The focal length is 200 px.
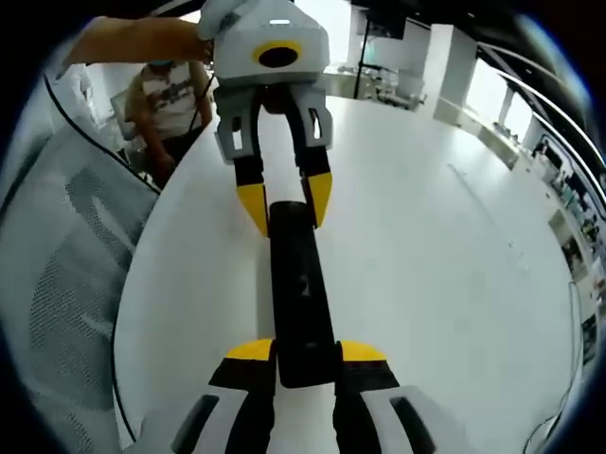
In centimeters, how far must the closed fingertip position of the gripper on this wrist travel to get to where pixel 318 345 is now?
1.8

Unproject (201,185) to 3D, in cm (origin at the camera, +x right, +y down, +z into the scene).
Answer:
(-15.3, -8.6, 26.0)

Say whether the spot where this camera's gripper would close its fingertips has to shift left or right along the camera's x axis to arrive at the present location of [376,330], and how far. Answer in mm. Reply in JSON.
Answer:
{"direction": "right", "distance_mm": 52}

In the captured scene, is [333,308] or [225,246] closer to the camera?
[333,308]

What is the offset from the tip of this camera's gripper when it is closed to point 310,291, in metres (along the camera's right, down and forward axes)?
(-0.007, -0.023, 0.006)

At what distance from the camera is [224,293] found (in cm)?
17.2

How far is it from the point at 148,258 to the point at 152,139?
0.839 m

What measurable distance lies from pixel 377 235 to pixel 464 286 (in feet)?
0.431

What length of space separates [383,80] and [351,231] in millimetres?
2303

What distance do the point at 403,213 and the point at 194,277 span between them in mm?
264

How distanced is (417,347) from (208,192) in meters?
0.310

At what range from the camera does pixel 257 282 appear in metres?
0.181

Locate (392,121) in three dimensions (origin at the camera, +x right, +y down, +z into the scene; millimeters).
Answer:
(267, -371, 482)

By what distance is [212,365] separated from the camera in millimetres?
132

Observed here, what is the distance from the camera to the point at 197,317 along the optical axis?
0.156 meters

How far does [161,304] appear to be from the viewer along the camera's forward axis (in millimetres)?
157

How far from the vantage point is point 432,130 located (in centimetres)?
50.4

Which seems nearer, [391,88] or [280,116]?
[280,116]

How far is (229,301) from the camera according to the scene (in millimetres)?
168

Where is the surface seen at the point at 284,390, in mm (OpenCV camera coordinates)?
(-16, 116, 127)

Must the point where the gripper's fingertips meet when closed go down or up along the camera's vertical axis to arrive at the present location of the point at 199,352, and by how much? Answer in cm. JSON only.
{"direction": "down", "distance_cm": 3.9}

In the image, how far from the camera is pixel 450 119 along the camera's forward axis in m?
2.215

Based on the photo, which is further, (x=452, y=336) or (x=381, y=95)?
(x=381, y=95)

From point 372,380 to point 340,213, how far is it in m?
0.196

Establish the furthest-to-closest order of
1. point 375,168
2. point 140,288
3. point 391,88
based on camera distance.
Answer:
point 391,88 > point 375,168 > point 140,288

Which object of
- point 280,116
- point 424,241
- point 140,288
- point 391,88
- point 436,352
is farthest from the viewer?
point 391,88

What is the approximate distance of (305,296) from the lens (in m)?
0.131
